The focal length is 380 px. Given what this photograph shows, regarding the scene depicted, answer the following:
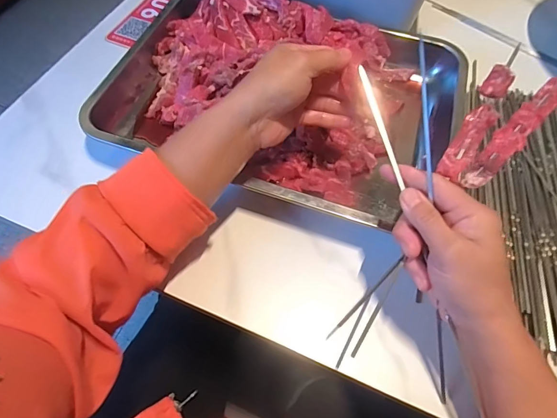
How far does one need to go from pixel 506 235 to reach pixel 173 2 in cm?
49.3

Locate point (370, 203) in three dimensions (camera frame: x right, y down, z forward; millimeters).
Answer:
(98, -6, 407)

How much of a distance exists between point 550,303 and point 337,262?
190 millimetres

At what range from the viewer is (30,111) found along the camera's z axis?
43.4 centimetres

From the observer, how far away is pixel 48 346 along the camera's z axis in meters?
0.23

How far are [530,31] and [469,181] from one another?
1.454 feet

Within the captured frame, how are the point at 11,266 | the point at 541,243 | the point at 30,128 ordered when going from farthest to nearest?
the point at 30,128 > the point at 541,243 > the point at 11,266

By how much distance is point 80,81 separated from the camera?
1.574ft

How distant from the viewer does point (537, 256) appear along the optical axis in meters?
0.37

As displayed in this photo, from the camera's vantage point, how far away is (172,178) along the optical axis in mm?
290

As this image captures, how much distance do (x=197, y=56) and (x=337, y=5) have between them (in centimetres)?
24.0

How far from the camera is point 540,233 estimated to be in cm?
38.6

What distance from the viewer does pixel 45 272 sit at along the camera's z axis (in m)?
0.26

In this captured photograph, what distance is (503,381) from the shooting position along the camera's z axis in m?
0.27

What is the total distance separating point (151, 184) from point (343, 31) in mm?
334

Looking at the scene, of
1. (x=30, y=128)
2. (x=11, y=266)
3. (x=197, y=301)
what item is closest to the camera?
(x=11, y=266)

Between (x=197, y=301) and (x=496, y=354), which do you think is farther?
(x=197, y=301)

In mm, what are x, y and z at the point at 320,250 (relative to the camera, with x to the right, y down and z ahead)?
(41, 41, 379)

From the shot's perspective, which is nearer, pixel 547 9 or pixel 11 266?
pixel 11 266

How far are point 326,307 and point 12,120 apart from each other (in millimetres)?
414

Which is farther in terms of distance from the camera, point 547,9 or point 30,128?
point 547,9

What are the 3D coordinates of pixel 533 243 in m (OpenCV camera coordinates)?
(0.248, 0.033, 0.381)

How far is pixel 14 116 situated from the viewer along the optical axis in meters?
0.43
